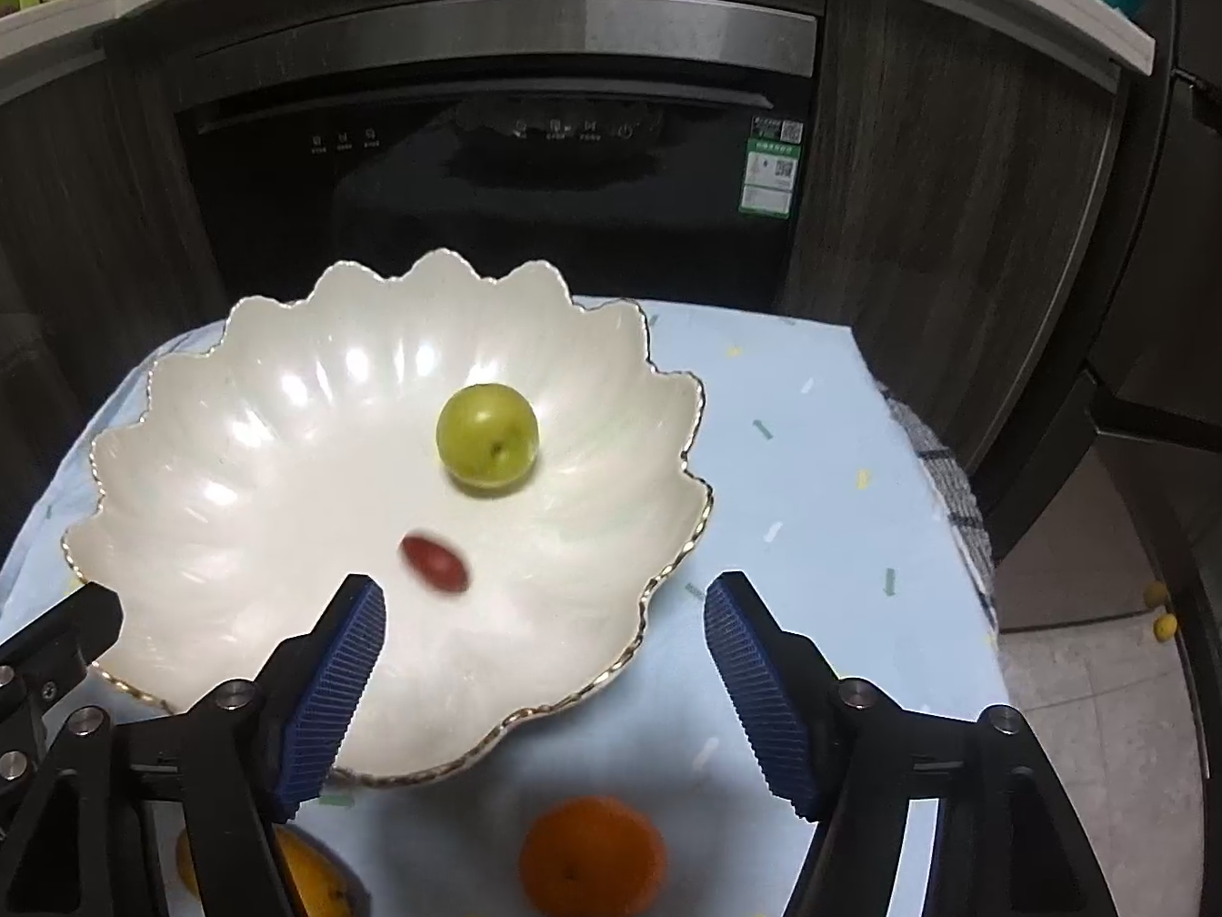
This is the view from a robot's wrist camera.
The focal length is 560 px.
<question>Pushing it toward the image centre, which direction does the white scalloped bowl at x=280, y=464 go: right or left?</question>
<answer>right</answer>
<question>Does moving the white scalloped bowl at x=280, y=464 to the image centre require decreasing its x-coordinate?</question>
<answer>no</answer>
